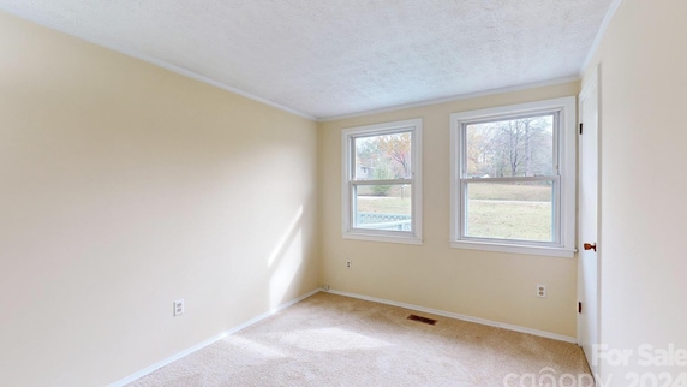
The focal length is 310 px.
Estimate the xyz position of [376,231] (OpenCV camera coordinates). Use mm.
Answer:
(407, 480, 3909)

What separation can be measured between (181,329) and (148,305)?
384mm

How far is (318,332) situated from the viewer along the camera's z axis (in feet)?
9.69

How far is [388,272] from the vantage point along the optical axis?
374 centimetres

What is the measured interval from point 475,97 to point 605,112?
1.41m

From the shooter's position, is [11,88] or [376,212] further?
[376,212]

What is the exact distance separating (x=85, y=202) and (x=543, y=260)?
3701 mm

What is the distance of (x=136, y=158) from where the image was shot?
221cm

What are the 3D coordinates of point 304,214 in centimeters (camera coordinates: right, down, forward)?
(-51, 28, 399)

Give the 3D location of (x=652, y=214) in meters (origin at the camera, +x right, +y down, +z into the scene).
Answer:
(1.23, 0.09, 1.29)

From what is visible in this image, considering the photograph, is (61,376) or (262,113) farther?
(262,113)

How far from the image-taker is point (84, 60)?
195 centimetres

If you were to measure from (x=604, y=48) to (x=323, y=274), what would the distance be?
356cm

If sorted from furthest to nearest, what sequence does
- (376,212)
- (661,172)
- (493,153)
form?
1. (376,212)
2. (493,153)
3. (661,172)

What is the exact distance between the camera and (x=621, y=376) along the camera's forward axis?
160 centimetres

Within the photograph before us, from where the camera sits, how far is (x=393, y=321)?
3.23 meters

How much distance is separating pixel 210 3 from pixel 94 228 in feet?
5.23

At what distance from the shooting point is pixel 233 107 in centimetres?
298

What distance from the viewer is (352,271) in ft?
13.1

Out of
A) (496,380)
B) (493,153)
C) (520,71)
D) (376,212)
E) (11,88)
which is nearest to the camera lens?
(11,88)

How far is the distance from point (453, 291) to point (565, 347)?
1.00 metres

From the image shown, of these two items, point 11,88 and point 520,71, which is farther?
point 520,71

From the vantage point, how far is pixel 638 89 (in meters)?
1.45
